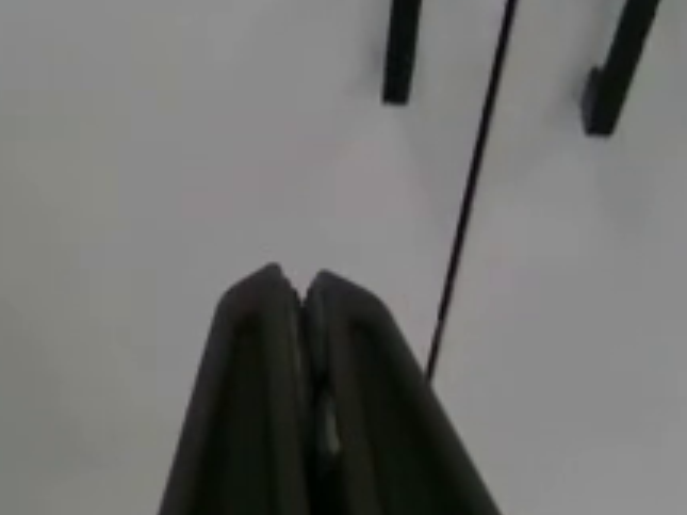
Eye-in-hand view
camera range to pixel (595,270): 48 cm
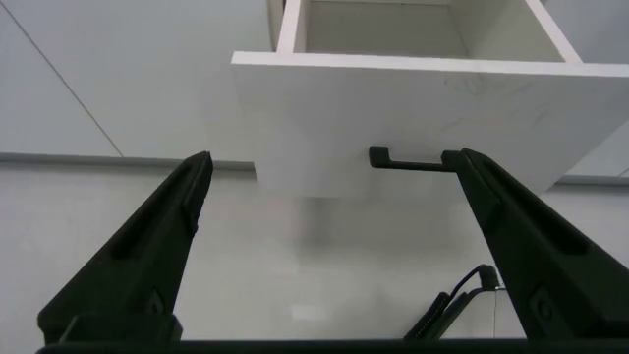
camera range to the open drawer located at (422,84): 27 cm
